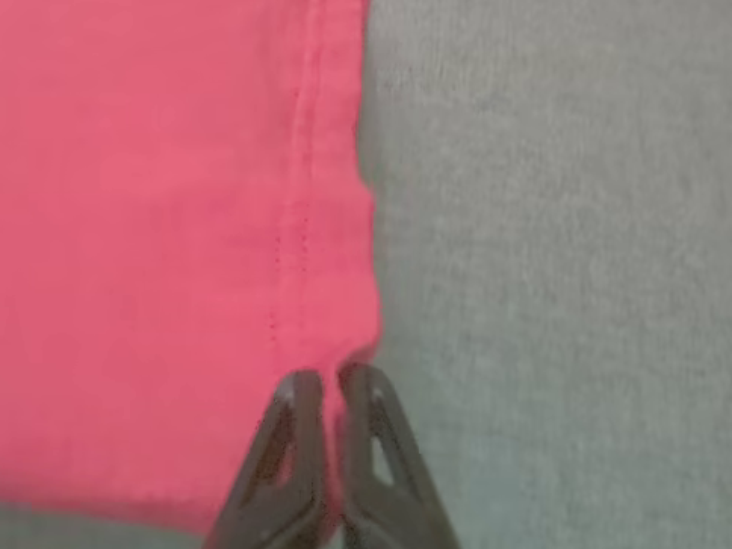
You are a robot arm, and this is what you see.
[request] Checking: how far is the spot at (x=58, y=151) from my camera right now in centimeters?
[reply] approximately 19 centimeters
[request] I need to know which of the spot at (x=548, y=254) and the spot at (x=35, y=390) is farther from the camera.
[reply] the spot at (x=548, y=254)
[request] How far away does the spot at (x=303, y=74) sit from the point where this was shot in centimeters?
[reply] approximately 21 centimeters
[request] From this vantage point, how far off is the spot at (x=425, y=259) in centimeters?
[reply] approximately 21 centimeters
